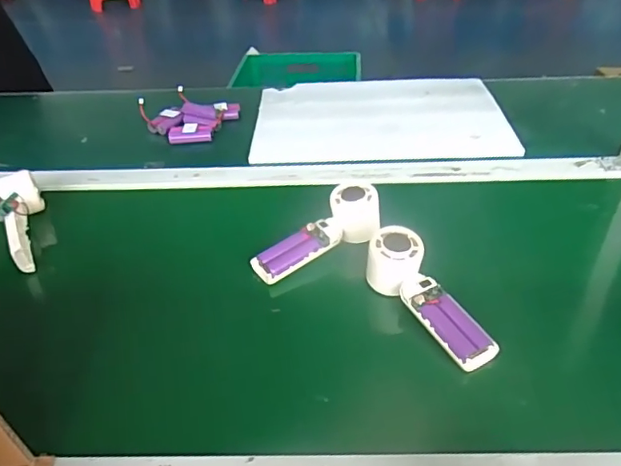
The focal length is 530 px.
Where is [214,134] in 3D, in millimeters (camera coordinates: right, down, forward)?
(-153, -159, 851)

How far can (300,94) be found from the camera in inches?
37.57

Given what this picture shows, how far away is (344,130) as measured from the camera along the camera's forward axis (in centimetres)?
84.1

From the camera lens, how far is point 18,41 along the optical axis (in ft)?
3.992

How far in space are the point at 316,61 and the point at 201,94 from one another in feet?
3.871

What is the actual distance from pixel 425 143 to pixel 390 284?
33.2cm

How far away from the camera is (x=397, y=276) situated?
53.3 cm

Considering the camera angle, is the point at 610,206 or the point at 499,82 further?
the point at 499,82

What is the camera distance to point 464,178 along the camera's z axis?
2.379 ft

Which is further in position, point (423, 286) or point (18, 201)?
point (18, 201)

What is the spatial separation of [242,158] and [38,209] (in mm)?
279

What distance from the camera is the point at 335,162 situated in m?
0.782

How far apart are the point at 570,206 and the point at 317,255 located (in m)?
0.392

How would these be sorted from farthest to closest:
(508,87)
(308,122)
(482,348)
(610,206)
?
1. (508,87)
2. (308,122)
3. (610,206)
4. (482,348)

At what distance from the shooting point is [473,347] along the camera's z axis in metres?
0.487

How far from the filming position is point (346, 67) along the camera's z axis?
204.6 cm

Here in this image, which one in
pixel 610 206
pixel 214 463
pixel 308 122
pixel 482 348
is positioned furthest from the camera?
pixel 308 122

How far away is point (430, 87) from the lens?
931mm

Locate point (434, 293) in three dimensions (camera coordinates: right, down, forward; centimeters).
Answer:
(12.5, 6.1, 52.9)

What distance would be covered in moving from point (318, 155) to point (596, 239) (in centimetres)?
42.5

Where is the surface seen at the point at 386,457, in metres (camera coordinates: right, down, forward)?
(0.060, 0.179, 0.419)

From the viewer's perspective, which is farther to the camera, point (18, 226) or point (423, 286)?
point (18, 226)

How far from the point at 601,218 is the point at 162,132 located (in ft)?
2.244
